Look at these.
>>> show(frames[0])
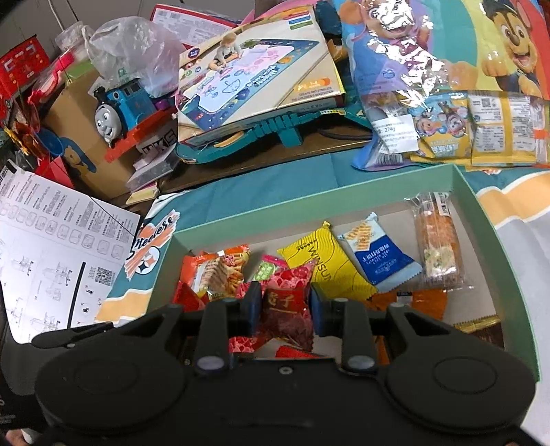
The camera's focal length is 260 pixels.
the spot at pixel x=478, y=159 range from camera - 27.0 cm.
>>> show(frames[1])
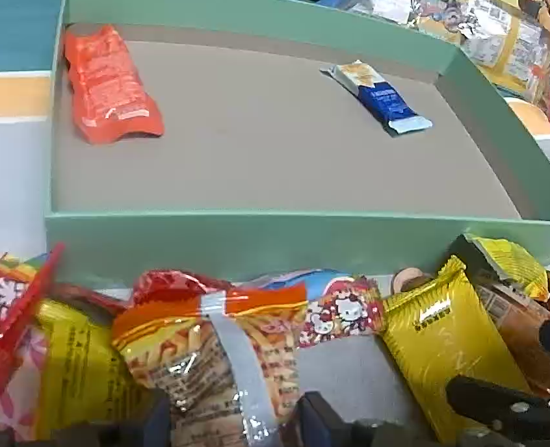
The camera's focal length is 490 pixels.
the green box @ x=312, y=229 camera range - 23.1 cm.
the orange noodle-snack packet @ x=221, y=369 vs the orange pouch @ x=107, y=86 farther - The orange pouch.
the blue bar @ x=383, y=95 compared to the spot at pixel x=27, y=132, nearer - The spot at pixel x=27, y=132.
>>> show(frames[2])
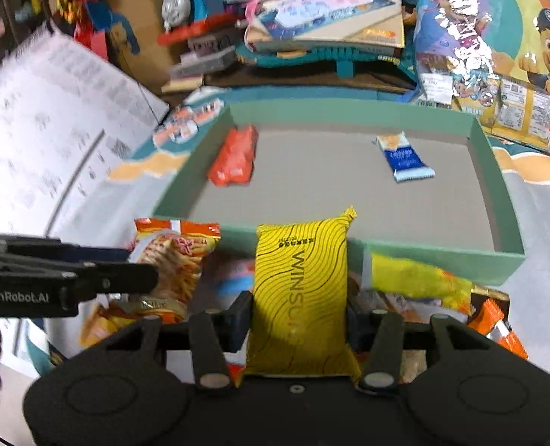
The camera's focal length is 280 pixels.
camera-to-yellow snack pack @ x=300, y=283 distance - 13.0 cm.
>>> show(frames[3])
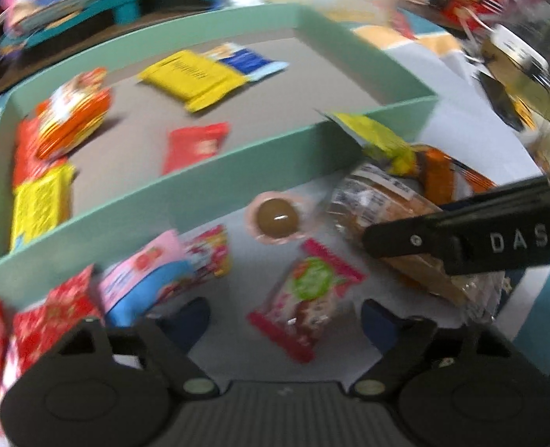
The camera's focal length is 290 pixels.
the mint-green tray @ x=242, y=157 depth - 15.9 cm.
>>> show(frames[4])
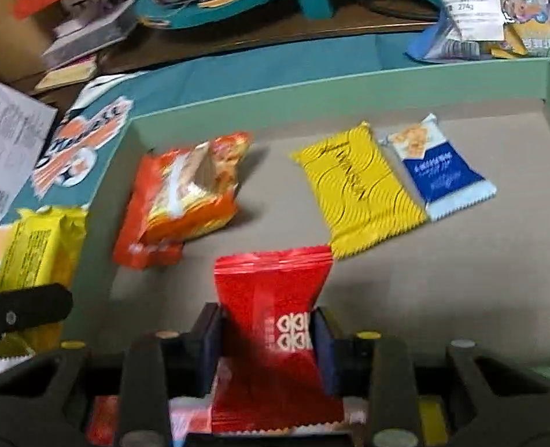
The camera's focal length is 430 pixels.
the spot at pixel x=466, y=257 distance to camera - 26.2 cm.
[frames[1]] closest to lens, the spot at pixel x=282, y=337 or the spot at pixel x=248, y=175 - The spot at pixel x=282, y=337.
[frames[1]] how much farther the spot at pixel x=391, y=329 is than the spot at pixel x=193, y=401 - 10.0 cm.
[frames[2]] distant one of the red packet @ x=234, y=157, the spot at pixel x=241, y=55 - The spot at pixel x=241, y=55.
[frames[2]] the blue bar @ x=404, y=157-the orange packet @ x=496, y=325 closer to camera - The orange packet.
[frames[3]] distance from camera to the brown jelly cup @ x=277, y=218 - 18.9 cm.
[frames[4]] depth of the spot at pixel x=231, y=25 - 53.5 cm.
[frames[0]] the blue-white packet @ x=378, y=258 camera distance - 24.3 cm.
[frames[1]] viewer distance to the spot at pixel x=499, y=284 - 27.1 cm.
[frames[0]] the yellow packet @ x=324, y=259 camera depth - 25.9 cm.
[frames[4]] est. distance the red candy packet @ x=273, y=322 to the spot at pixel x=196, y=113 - 27.2 cm.
